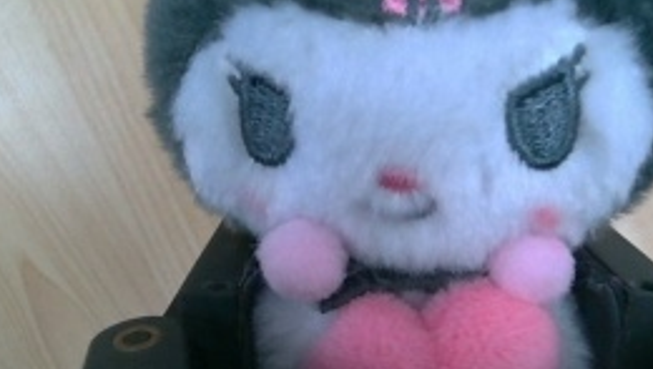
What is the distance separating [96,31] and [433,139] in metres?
0.223

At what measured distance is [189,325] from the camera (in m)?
0.074

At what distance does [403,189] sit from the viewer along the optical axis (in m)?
0.065

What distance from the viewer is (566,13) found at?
5.9cm

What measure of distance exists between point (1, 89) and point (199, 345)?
224 mm

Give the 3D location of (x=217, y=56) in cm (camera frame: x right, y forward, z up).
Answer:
(-1.3, 6.5, 1.5)

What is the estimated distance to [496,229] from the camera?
0.220ft

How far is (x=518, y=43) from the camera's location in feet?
0.197

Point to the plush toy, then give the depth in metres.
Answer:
[405, 159], 0.064 metres

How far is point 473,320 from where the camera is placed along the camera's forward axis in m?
0.067

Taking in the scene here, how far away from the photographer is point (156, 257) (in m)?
0.251

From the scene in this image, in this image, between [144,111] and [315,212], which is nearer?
[315,212]

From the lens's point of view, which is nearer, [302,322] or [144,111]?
[302,322]

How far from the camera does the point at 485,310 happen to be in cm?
6.8

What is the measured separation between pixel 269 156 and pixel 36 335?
237 millimetres

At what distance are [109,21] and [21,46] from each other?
4.0 cm

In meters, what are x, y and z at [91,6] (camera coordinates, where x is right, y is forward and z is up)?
(-0.101, 0.246, 0.077)
